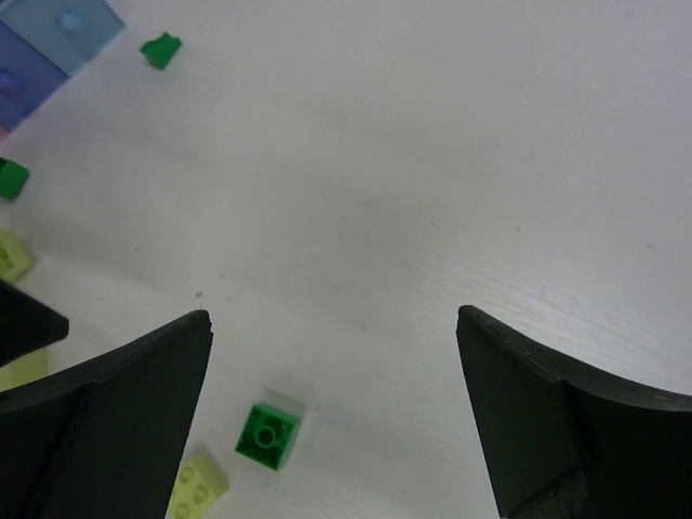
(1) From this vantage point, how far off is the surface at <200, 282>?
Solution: Its depth is about 33.0 cm.
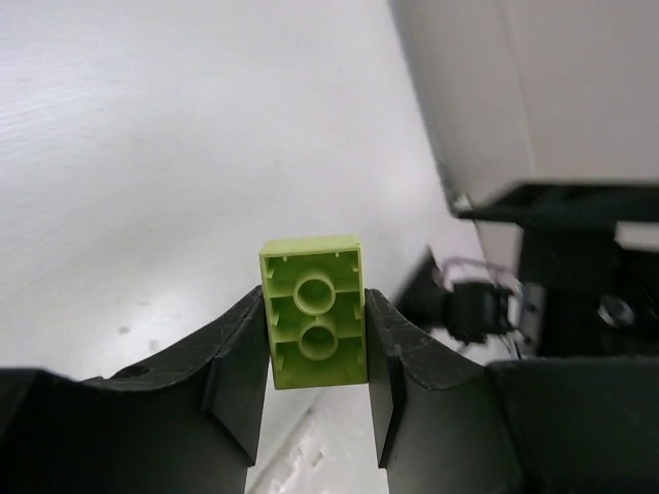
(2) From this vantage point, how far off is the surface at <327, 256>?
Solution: Its depth is about 13.4 cm.
